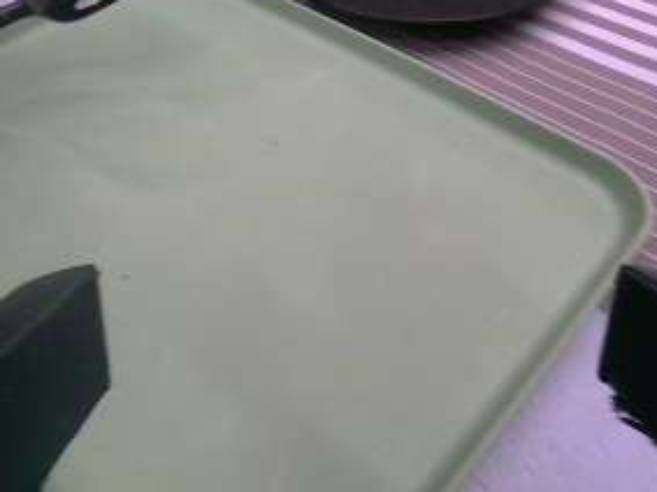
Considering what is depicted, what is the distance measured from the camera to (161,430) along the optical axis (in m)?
0.179

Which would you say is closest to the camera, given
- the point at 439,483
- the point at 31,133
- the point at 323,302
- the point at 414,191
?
the point at 439,483

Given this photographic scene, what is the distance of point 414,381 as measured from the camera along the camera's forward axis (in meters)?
0.188

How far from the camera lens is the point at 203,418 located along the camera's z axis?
0.181 metres

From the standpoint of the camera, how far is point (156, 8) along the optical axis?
1.138 ft

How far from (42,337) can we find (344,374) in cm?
13.5

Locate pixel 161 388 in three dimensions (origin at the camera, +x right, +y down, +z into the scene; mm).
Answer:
(-64, 54, 188)

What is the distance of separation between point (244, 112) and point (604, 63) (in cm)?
21.0

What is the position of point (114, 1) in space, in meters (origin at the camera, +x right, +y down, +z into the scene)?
(-0.148, -0.170, 0.344)

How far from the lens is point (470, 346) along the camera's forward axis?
7.71 inches

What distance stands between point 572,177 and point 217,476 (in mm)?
204

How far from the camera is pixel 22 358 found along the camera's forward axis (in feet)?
0.207

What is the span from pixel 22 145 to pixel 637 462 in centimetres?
31.9

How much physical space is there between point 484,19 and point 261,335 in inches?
9.96

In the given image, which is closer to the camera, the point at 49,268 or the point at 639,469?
the point at 639,469

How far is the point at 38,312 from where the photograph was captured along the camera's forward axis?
0.069m

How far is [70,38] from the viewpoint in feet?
1.080

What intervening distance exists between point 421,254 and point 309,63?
0.483 ft

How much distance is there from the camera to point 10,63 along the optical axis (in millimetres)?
315

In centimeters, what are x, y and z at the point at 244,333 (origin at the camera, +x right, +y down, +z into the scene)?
(-3.4, 3.5, 20.1)

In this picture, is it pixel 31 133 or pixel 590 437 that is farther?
pixel 31 133

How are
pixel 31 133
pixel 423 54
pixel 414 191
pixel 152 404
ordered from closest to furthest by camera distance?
1. pixel 152 404
2. pixel 414 191
3. pixel 31 133
4. pixel 423 54

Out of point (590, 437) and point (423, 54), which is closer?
point (590, 437)
